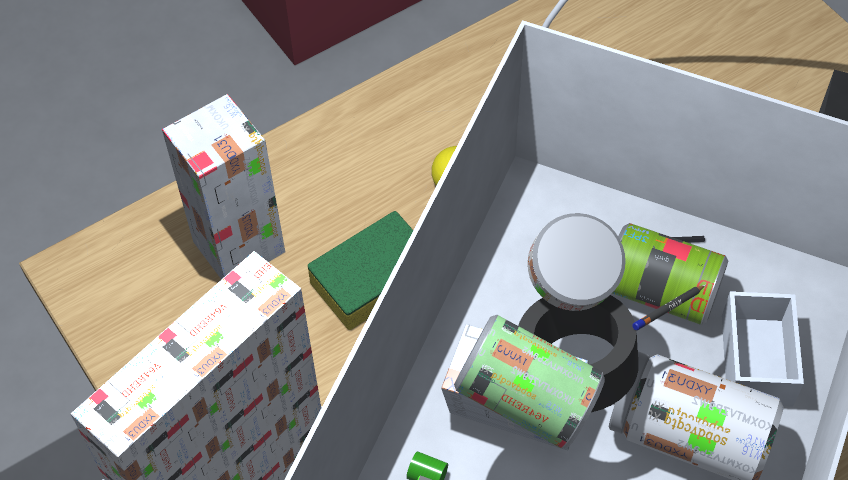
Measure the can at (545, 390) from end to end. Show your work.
True size ≈ 10.9 cm
Opposite edges: (472, 350), (589, 414)
Size in the image = √((589 − 472)² + (414 − 350)²) = 133 px
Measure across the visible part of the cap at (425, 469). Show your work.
True size ≈ 3.4 cm
Opposite edges: (410, 464), (444, 476)
Size in the image = √((444 − 410)² + (476 − 464)²) = 36 px
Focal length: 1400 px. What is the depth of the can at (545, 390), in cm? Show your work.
Depth = focal length × true size ÷ size in the image = 1400 × 10.9 ÷ 133 = 114.7 cm
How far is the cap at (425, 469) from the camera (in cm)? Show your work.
Depth = focal length × true size ÷ size in the image = 1400 × 3.4 ÷ 36 = 132.2 cm
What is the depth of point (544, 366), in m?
1.160
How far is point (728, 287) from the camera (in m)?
1.454
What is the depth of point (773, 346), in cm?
141.2
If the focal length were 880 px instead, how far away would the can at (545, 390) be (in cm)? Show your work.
Depth = focal length × true size ÷ size in the image = 880 × 10.9 ÷ 133 = 72.1 cm
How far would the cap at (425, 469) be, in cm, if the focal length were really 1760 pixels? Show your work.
Depth = focal length × true size ÷ size in the image = 1760 × 3.4 ÷ 36 = 166.2 cm
